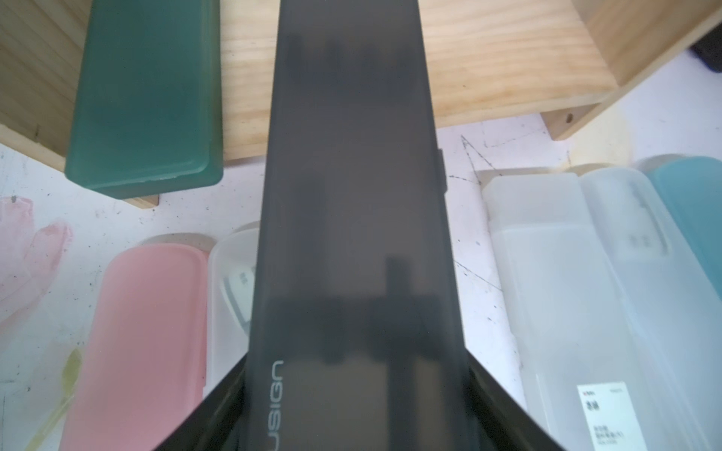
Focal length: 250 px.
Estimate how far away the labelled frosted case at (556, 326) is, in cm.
17.7
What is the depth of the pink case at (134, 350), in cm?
16.9
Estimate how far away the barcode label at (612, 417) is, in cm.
16.3
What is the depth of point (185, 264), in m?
0.189
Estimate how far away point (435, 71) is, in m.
0.186
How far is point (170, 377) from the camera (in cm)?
16.7
